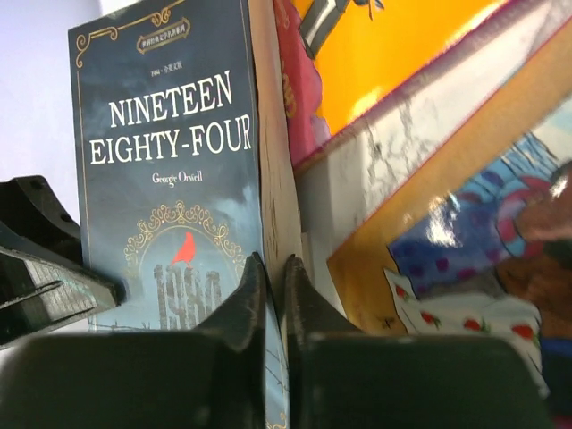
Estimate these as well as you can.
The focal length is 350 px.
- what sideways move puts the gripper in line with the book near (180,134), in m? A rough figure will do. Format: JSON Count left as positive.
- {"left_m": 0.05}
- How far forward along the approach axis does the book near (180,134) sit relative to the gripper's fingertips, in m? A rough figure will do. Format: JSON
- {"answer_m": 0.06}
